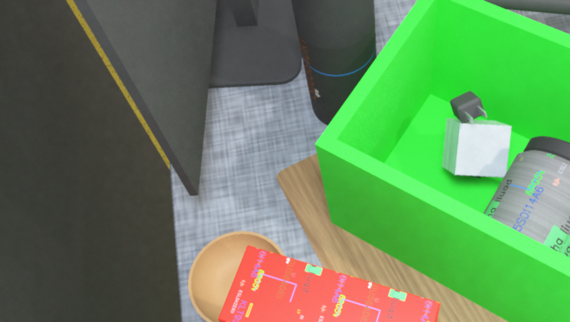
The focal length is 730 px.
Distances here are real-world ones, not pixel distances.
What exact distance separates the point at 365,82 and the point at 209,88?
278mm

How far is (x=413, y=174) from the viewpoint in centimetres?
76.7

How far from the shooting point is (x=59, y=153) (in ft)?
3.59

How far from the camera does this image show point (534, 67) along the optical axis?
2.185 ft

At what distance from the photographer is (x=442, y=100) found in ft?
2.64

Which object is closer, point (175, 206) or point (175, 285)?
point (175, 206)

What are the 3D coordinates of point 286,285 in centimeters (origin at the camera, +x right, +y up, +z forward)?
(0.1, -8.9, 51.8)

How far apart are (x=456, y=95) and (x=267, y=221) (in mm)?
244

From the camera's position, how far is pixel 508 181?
2.025 ft

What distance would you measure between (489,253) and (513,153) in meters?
0.21

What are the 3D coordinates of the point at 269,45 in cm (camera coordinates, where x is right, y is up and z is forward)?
(-1.8, 13.7, 86.4)

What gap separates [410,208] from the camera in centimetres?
60.1

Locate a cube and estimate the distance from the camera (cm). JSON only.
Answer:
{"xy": [476, 147], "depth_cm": 67.5}

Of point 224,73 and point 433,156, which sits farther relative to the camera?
point 224,73

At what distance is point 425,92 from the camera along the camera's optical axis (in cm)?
78.6

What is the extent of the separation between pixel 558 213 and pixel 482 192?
0.16m

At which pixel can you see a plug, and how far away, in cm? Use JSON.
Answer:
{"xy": [467, 107], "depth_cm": 66.2}

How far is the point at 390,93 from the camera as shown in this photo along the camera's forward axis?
0.68 meters

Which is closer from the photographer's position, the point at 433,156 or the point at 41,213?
the point at 433,156
